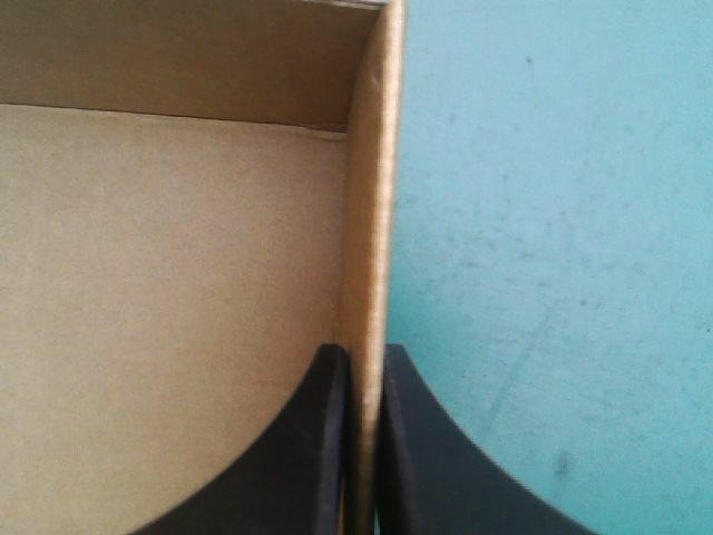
Prompt: Compute the norm of the vector from the point at (217, 177) to the point at (580, 501). [mm] Format: JSON
Response: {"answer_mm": 155}

Prompt: Roughly how far is the point at (647, 303) from the point at (99, 190) in the actual scene? [mm] Format: JSON
Response: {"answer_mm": 174}

Prompt: Work out how far the point at (498, 469) is from the camera's viewpoint. [mm] Format: JSON
Response: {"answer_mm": 75}

Prompt: Report the depth value at the point at (99, 190). [mm] Format: JSON
Response: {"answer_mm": 166}

